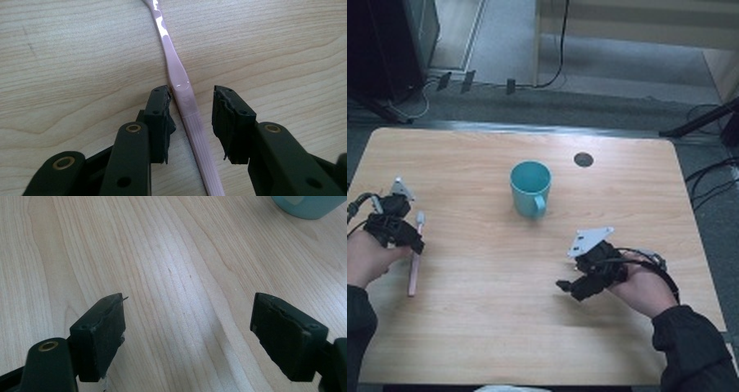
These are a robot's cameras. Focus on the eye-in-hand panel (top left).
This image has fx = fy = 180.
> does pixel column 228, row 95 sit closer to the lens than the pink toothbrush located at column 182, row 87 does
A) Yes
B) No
A
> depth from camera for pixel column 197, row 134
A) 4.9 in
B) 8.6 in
A
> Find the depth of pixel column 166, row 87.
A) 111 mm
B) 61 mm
A
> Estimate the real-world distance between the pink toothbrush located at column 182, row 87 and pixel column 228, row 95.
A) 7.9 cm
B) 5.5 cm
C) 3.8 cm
C
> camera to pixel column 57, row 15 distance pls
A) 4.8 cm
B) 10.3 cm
B
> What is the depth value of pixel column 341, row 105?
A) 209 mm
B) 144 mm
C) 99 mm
B
